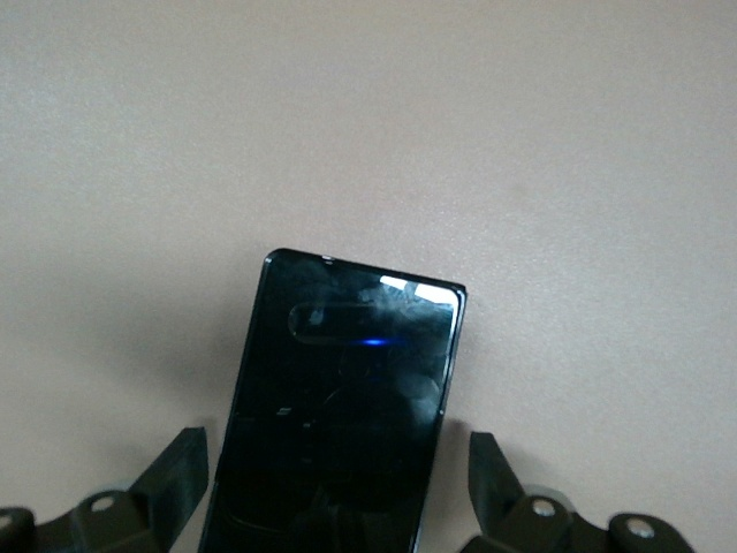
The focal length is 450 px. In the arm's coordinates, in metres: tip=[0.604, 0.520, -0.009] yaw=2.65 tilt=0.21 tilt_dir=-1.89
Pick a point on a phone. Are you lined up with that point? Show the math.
Phone: pixel (340, 403)
Going straight down, the gripper lands at: (342, 440)
Gap right in the image: about 0.001 m
Gap up in the image: about 0.017 m
Image right, in the arm's axes = (cos(yaw), sin(yaw)) = (cos(2.65), sin(2.65)) = (-0.882, 0.472)
Image up, in the arm's axes = (-sin(yaw), cos(yaw)) = (-0.472, -0.882)
Move = gap right * image right + gap up * image up = 0.001 * (-0.882, 0.472) + 0.017 * (-0.472, -0.882) = (-0.009, -0.015) m
New position = tip + move = (0.604, 0.520) + (-0.009, -0.015) = (0.595, 0.505) m
Distance to move = sqrt((-0.009)^2 + (-0.015)^2) = 0.017 m
Lined up (within 0.02 m)? 0.017 < 0.02, so yes
